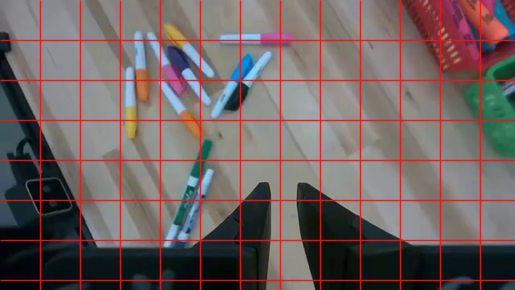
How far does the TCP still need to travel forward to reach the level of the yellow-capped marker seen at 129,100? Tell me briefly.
0.219 m in the pointing direction.
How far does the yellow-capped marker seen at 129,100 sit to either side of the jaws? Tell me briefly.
Best guess: 0.167 m to the left.
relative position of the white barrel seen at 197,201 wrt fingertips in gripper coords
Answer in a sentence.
Move 0.082 m to the left, 0.112 m down and 0.167 m forward.
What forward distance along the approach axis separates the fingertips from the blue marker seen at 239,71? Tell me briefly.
Approx. 0.228 m.
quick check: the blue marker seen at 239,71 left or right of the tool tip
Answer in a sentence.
Pretty sure it's left.
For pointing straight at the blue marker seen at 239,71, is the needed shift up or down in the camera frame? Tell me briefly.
Up, toward the blue marker seen at 239,71.
